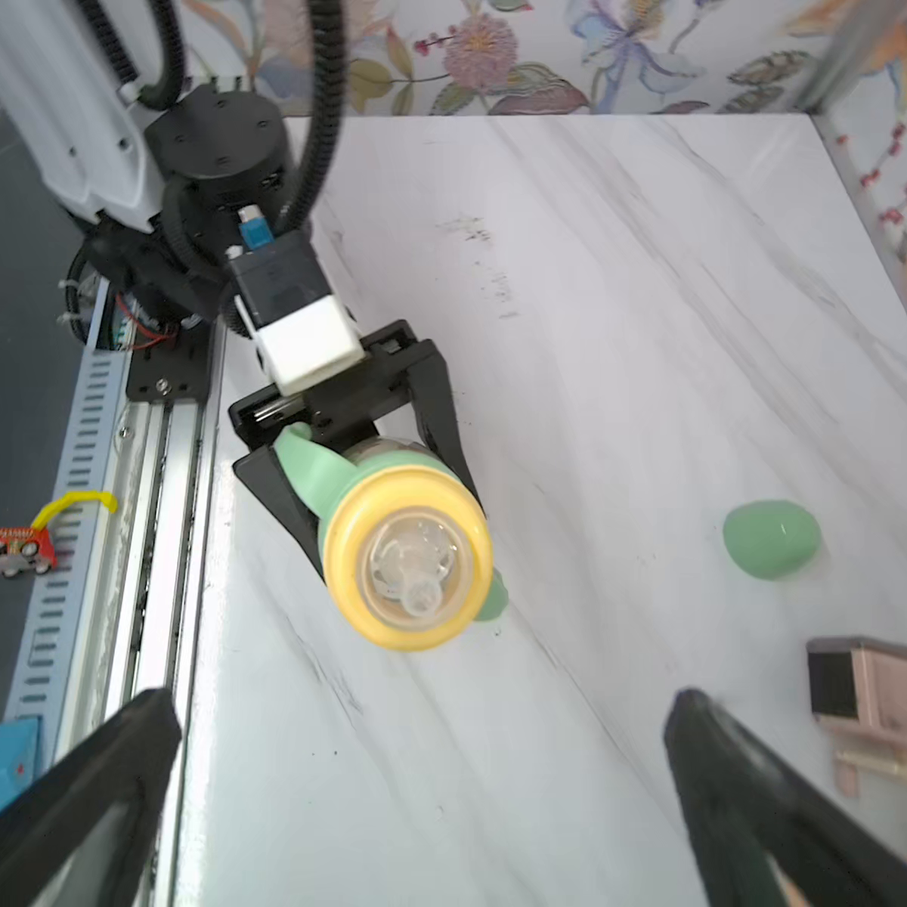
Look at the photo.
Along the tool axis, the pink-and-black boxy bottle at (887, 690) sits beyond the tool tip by 0.174 m.
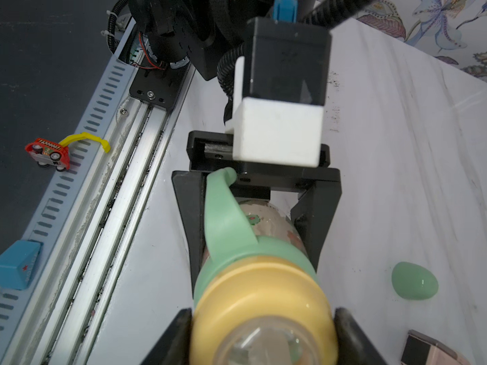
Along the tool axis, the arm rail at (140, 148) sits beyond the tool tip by 0.290 m.
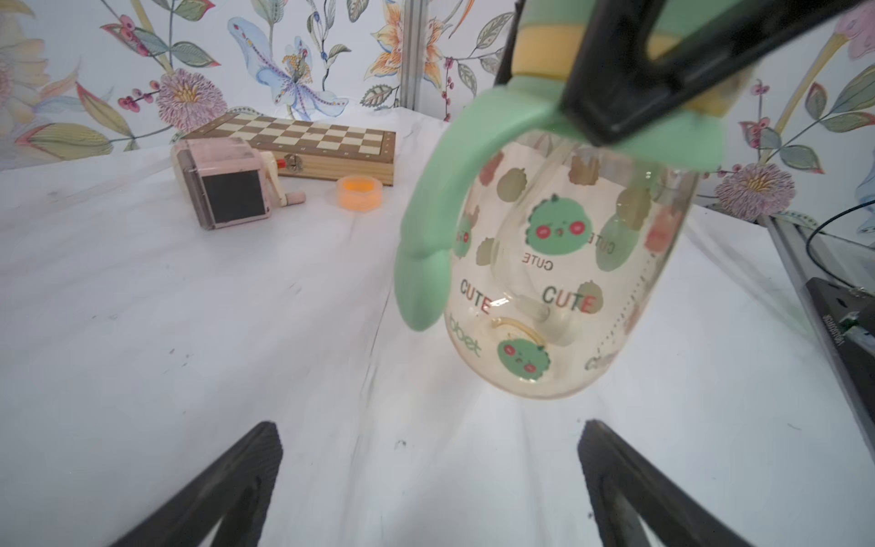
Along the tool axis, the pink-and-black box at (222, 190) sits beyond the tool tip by 0.196 m.
